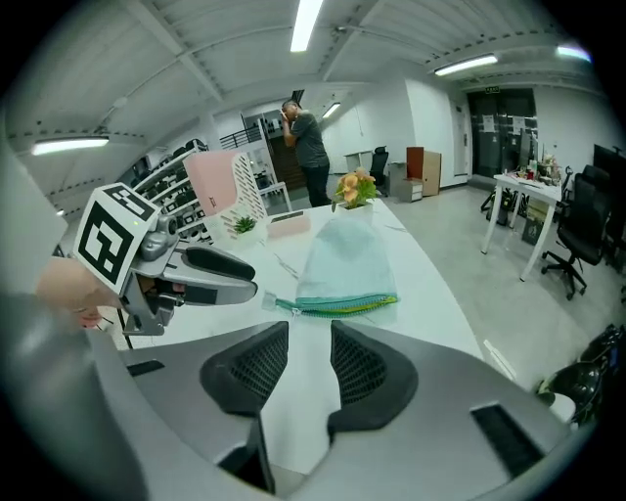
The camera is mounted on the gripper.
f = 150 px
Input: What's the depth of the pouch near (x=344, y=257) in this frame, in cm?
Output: About 24.2 cm
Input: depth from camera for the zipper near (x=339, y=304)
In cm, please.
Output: About 17.0 cm
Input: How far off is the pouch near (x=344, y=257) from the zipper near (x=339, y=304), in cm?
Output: About 9.1 cm
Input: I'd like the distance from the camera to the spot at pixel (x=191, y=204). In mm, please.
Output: About 2345 mm
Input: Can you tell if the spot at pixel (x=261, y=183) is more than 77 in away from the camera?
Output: Yes
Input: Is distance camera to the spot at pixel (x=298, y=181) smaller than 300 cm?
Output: No
